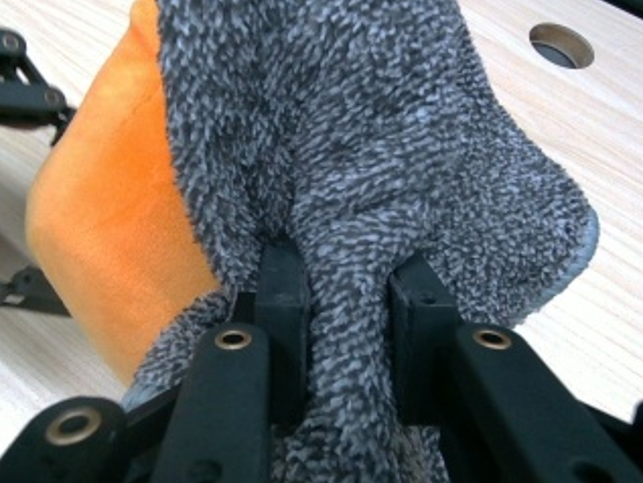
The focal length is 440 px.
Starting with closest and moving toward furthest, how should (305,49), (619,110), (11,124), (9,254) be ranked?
(305,49) < (11,124) < (9,254) < (619,110)

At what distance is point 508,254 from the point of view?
0.112m

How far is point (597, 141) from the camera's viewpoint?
294 mm

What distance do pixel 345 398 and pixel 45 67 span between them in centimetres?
26.7

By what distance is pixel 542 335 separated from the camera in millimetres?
219

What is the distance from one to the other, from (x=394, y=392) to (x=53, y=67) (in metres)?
0.268

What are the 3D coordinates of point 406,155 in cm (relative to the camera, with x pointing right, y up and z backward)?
(1.7, 1.8, -9.2)

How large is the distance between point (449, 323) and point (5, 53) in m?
0.186

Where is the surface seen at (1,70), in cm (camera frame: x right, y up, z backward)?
(-12.5, 6.7, -16.4)

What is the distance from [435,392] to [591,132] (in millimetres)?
285

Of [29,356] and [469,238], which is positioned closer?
[469,238]

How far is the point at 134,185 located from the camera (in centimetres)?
11.7

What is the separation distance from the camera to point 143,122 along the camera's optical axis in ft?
0.321

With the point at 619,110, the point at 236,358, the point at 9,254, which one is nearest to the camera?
the point at 236,358

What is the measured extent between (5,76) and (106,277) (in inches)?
4.49

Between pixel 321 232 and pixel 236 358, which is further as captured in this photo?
pixel 321 232

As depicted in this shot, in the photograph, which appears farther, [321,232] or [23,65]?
[23,65]

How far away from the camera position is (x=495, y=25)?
0.336 meters

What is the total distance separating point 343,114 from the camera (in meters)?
0.092

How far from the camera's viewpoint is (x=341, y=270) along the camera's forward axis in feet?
0.278

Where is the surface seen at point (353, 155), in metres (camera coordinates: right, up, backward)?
(0.007, 0.018, -0.093)

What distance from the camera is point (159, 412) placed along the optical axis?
2.60 inches

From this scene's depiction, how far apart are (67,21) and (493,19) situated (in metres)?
0.299
